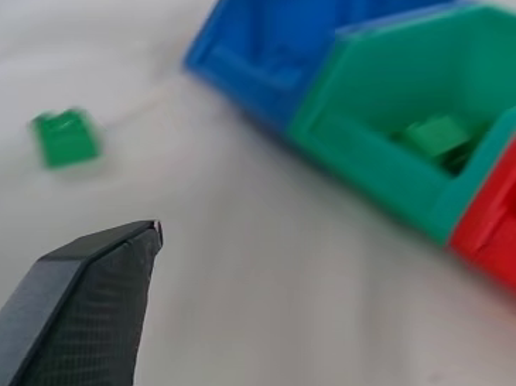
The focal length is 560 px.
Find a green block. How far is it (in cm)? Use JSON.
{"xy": [67, 135], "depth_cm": 31.9}
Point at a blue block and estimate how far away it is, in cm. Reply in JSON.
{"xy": [265, 43], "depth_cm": 40.7}
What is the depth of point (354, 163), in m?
0.285
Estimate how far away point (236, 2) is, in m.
0.378
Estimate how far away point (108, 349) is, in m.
0.076
